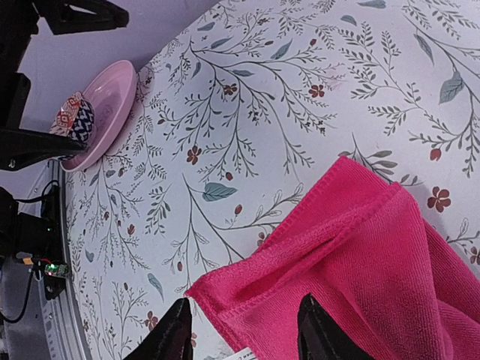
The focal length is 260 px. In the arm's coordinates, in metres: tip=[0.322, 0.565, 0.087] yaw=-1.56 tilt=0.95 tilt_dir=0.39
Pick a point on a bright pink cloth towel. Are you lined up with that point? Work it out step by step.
Bright pink cloth towel: at (357, 247)
Where the gripper would land if lowered vertically: (288, 299)
Offset right in the picture ≈ 0.043 m
Offset up in the picture ≈ 0.026 m
Picture right, in the arm's axes = (cos(yaw), sin(yaw)) = (cos(-1.56), sin(-1.56)) = (0.011, -1.000)
Picture up, in the arm's axes = (-sin(yaw), cos(yaw)) = (1.000, 0.011)
Move = offset right × picture right + offset up × picture up = 0.043 × (0.011, -1.000) + 0.026 × (1.000, 0.011) = (0.026, -0.043) m
Goal = tip + move = (0.322, 0.565) + (0.026, -0.043) = (0.348, 0.522) m
Length of the move = √(0.026² + (-0.043)²) = 0.050 m
Lined up (within 0.02 m)? 0.050 ≥ 0.02, so no
